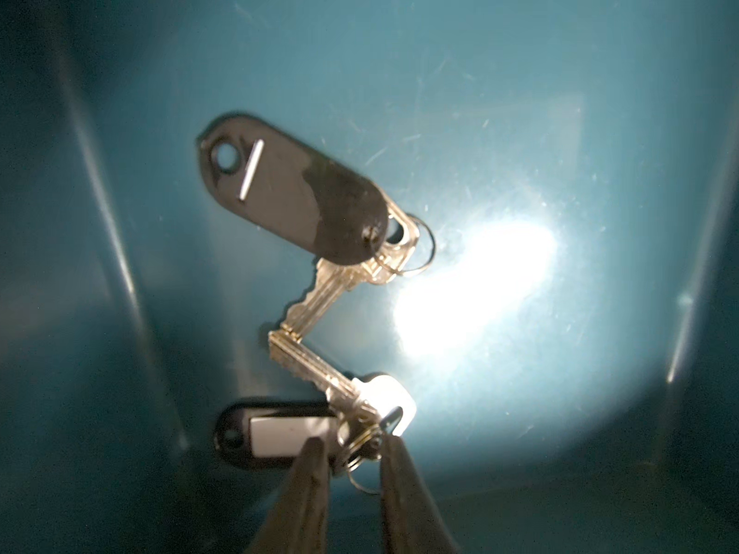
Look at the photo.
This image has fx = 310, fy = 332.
what depth is the spot at pixel (438,364) at
Tell me briefly. The depth is 102 mm.
Between the spot at pixel (440,414) and the spot at pixel (36,88), how far is it? Tell me briefly. They're about 136 mm apart.
From where the camera is, is the spot at pixel (440,414) the more distant one compared to the spot at pixel (36,88)? (Y/N) Y
How far is the spot at pixel (415,86) from where the picture was taken? Tell me briefly. Close to 80 mm.
Checking: how far is the spot at pixel (318,86) from my camera right now? Tell me briefly. The camera is 77 mm from the spot at pixel (318,86).
Calculate the distance from the spot at pixel (364,141) to the spot at pixel (318,86). Tell me briefly. They're about 17 mm apart.
